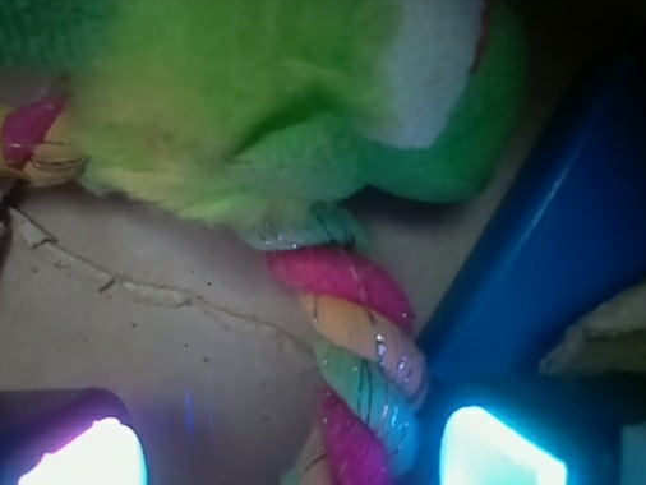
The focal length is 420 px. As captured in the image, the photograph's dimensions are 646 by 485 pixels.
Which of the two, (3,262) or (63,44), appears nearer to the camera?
(63,44)

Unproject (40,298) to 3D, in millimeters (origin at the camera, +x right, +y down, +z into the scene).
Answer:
(-58, 11, 79)

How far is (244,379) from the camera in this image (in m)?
0.083

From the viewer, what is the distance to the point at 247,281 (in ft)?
0.270

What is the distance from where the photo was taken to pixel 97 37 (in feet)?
0.121

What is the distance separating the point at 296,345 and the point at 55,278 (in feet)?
0.167

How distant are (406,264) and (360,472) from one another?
0.122 feet

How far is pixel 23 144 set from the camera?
61 millimetres

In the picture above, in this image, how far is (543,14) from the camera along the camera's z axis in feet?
0.266

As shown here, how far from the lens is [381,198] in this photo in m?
0.081

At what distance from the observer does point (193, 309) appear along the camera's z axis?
8.2 centimetres

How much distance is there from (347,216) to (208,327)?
0.118ft

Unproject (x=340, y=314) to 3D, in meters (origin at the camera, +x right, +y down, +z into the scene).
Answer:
(0.003, 0.011, 0.065)

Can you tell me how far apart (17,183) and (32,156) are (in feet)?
0.071

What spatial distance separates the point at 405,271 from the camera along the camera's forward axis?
0.081 m

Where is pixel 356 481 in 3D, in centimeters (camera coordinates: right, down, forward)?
(0.5, 3.5, 6.0)

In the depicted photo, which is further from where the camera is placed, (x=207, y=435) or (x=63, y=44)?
(x=207, y=435)

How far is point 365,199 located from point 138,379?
0.058 m

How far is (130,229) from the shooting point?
0.263 feet

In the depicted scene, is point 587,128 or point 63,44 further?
point 587,128

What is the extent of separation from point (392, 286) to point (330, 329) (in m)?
0.012
